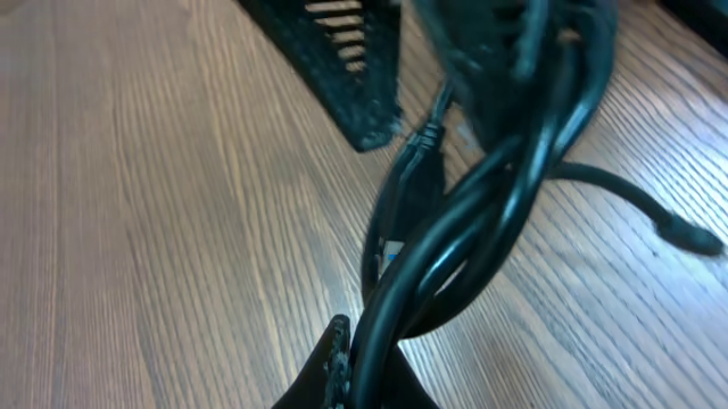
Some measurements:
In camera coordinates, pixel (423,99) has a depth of 0.301 m.
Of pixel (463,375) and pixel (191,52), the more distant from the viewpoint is pixel (191,52).
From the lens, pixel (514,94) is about 0.071 m away.
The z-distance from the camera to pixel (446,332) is 0.240 m.
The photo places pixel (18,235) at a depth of 0.405 m.
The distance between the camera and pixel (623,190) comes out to 0.235 m.
